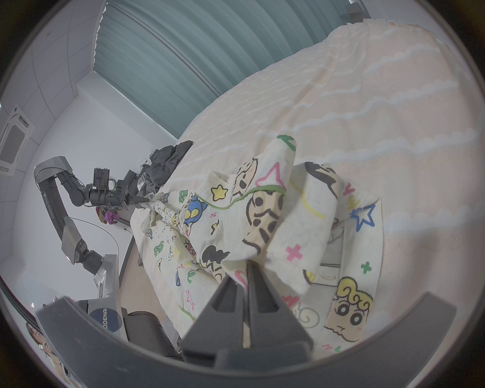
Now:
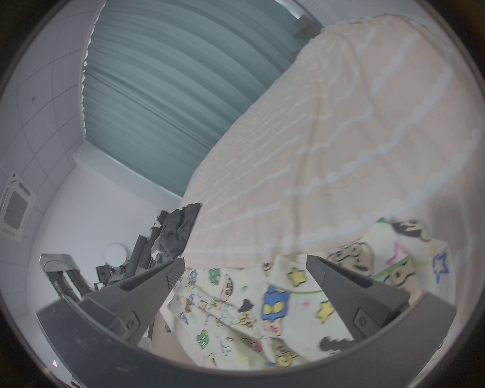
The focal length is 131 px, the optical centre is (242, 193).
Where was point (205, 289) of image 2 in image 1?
[173, 208]
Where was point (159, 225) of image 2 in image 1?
[150, 163]
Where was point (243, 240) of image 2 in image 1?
[214, 167]
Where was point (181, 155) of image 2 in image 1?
[187, 97]
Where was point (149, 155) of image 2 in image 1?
[155, 91]
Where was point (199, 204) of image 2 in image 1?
[191, 143]
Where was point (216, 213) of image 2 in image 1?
[202, 149]
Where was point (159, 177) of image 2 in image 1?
[160, 115]
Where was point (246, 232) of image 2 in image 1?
[218, 162]
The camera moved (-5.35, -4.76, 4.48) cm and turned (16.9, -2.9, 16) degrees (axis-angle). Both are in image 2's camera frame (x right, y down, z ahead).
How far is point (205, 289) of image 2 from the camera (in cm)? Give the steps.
Same point in image 1: (173, 208)
Lens distortion: too large to triangulate
Depth by eye: about 27.3 cm
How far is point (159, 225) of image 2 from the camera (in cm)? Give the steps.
Same point in image 1: (150, 163)
Lens distortion: too large to triangulate
Depth by eye: about 223.8 cm
